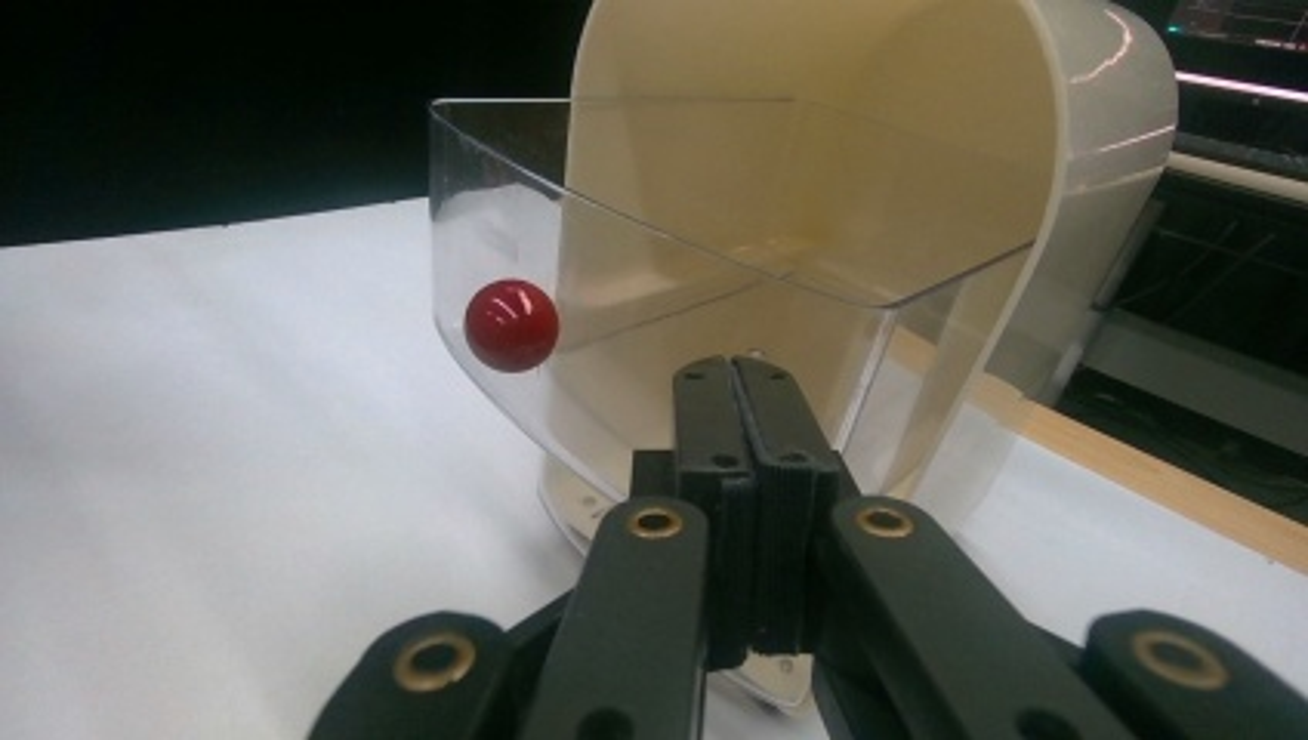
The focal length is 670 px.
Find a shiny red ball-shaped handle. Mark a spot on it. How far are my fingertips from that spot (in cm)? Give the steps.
Where the fingertips would meet: at (709, 409), depth ≈ 11.2 cm
Shiny red ball-shaped handle: at (510, 316), depth ≈ 10.2 cm
Ahead = object depth - fingertip depth = 10.2 - 11.2 = -1.0 cm
Right of the fingertips ≈ -3.1 cm
Down from the fingertips ≈ -1.5 cm
Total distance = sqrt(ahead^2 + right^2 + down^2) = sqrt((-1.0)^2 + (-3.1)^2 + (-1.5)^2) = 3.6 cm
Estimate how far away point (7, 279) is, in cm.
34.9
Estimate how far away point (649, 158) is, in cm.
21.5
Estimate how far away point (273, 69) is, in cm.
78.0
